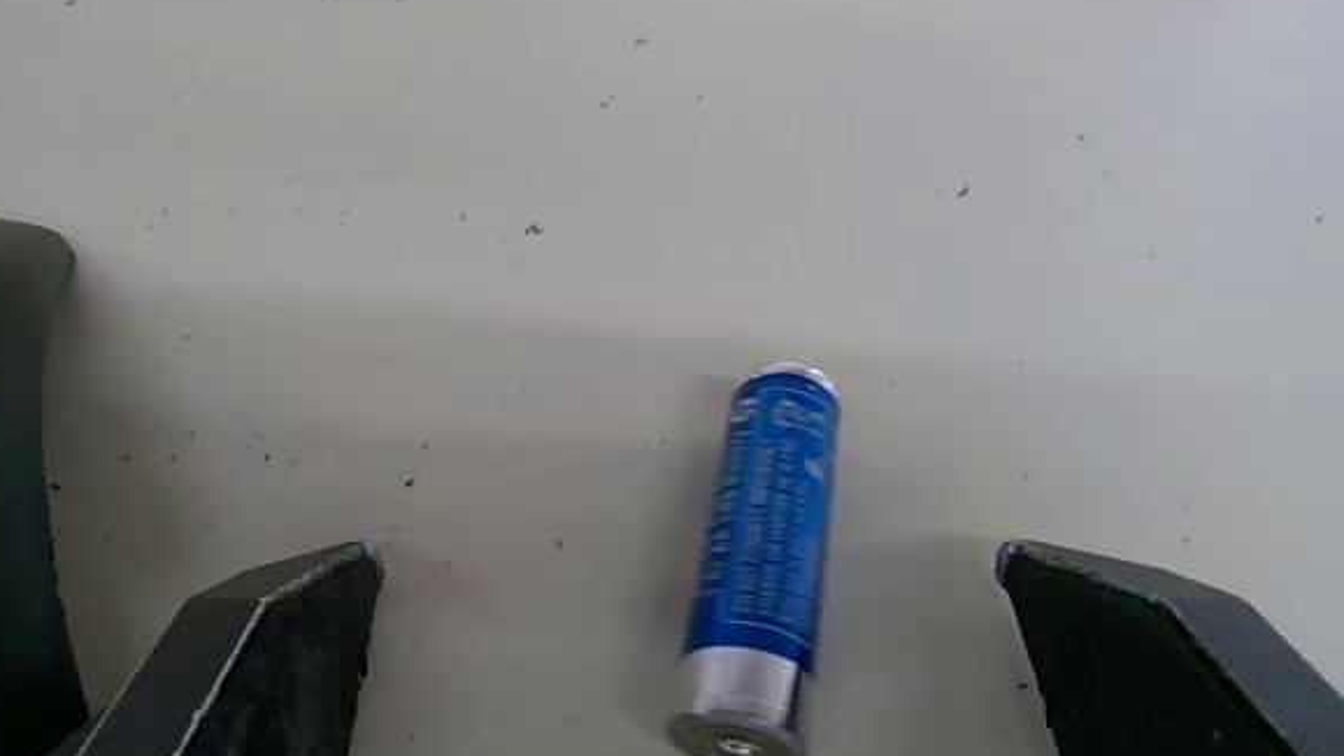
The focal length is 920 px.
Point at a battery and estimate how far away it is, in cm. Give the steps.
Position in the image: (761, 566)
Endpoints: (702, 561), (822, 577)
Size in pixels = √((822 - 702)² + (577 - 561)²) = 121 px
True size ≈ 1.3 cm
Depth = focal length · true size / size in pixels = 920 · 1.3 / 121 = 9.9 cm
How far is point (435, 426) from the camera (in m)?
0.120
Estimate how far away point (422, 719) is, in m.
0.099
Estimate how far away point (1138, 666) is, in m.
0.075
